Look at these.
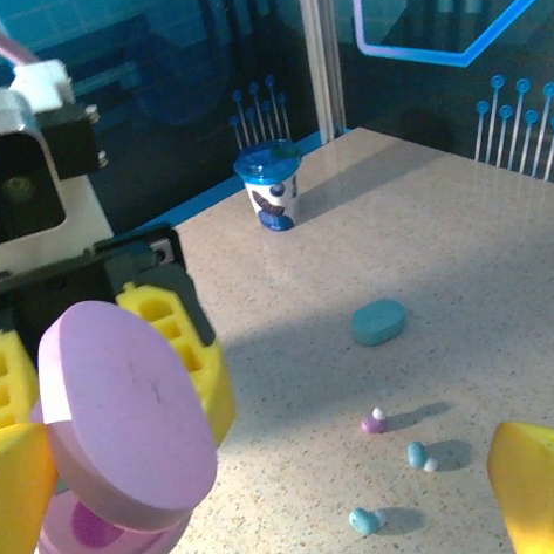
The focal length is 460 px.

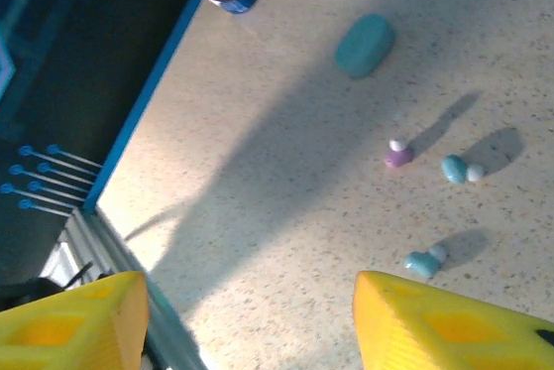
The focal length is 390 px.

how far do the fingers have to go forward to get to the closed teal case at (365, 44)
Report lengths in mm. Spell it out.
two hundred ninety-two millimetres
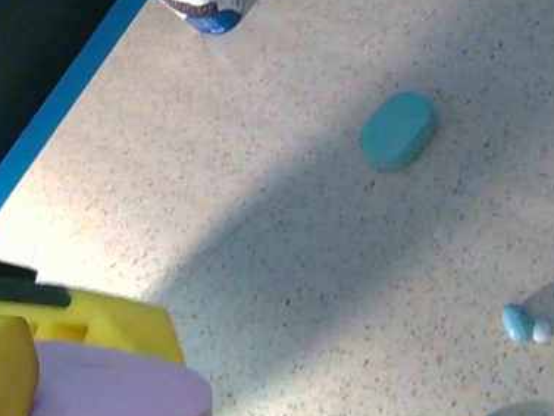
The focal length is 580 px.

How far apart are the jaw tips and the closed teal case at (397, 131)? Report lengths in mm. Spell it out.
three hundred twenty-five millimetres
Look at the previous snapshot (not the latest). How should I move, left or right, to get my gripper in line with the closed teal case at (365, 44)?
right
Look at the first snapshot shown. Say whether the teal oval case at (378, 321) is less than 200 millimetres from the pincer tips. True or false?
false
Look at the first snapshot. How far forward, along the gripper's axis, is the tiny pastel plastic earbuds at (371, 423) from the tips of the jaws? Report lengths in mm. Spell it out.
two hundred forty millimetres
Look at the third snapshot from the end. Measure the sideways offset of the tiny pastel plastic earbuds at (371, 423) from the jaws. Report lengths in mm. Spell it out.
right: ninety-two millimetres
